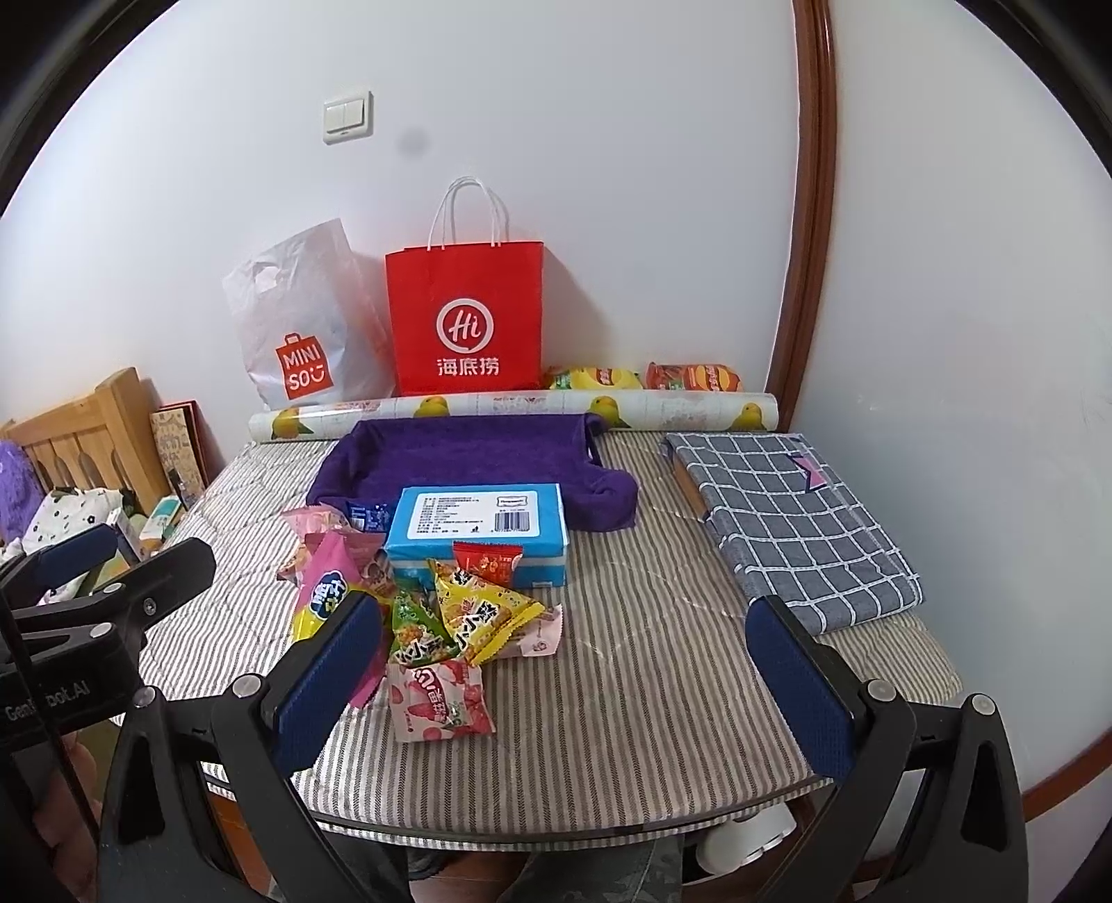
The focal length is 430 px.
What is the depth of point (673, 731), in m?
0.264
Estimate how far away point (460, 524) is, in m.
0.364
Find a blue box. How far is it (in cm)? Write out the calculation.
Location: (522, 515)
Edges: (386, 540), (567, 535)
Size in the image = √((567 − 386)² + (540 − 535)²) = 181 px
Actual size ≈ 15.7 cm
Depth = focal length × actual size / size in the image = 430 × 15.7 / 181 = 37.3 cm
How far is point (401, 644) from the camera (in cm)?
28.5
